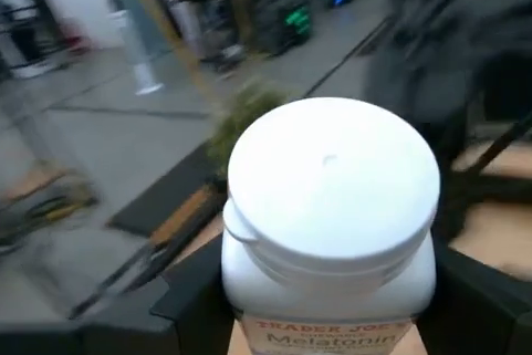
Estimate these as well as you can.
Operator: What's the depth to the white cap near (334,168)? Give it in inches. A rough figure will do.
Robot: Maybe 3 inches.
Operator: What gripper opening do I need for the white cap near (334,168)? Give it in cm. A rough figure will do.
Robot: My estimate is 4 centimetres.
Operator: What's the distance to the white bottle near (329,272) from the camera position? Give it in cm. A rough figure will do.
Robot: Close to 6 centimetres.
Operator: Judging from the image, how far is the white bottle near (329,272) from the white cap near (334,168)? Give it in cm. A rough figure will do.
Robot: Roughly 2 centimetres.
